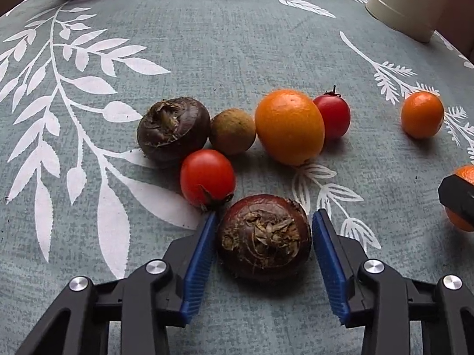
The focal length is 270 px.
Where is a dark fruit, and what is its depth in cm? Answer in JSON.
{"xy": [262, 240], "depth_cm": 10.3}
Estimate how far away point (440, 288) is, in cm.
6.1
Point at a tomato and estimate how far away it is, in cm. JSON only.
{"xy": [206, 177], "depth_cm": 11.7}
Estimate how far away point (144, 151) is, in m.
0.130
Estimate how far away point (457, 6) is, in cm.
59.5
